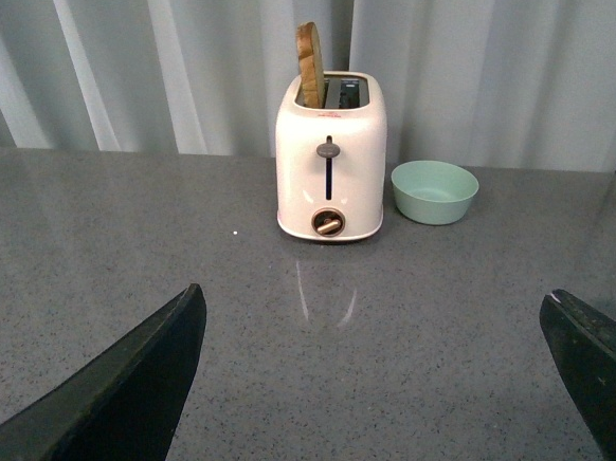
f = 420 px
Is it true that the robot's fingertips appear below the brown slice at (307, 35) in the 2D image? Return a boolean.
True.
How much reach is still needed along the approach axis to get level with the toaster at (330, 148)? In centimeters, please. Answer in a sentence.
The forward distance from the fingertips along the gripper's axis to the toaster at (330, 148) is 33.5 centimeters.
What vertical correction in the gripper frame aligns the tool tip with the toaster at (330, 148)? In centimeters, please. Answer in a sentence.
The up/down offset of the toaster at (330, 148) from the tool axis, in the gripper's frame, is 9.2 centimeters down.
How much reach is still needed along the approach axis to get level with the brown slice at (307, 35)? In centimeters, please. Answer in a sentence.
The forward distance from the fingertips along the gripper's axis to the brown slice at (307, 35) is 44.6 centimeters.
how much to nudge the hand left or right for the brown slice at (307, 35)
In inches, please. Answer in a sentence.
Lining my fingers up with the brown slice at (307, 35) takes a sideways move of 1.4 inches left.
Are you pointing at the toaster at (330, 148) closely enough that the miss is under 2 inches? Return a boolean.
False
